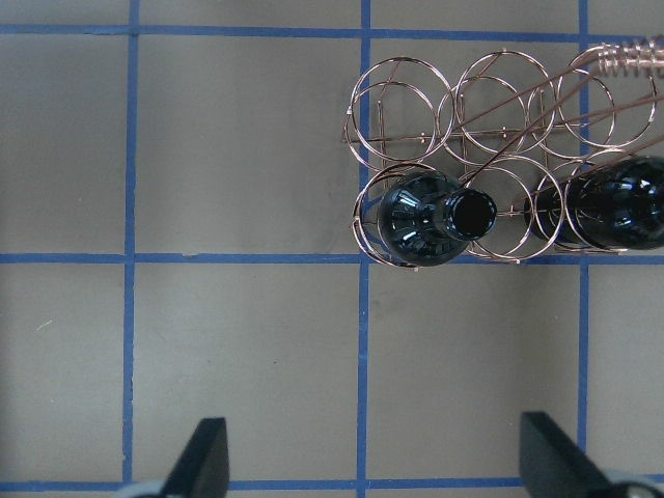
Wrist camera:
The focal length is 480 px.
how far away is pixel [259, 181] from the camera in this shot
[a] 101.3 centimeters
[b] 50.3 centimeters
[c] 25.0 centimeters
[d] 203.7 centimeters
b
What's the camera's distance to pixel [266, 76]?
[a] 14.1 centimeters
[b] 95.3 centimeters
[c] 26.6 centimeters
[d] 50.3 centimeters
d
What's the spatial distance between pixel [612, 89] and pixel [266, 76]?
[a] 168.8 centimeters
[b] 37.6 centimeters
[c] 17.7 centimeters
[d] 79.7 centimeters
b
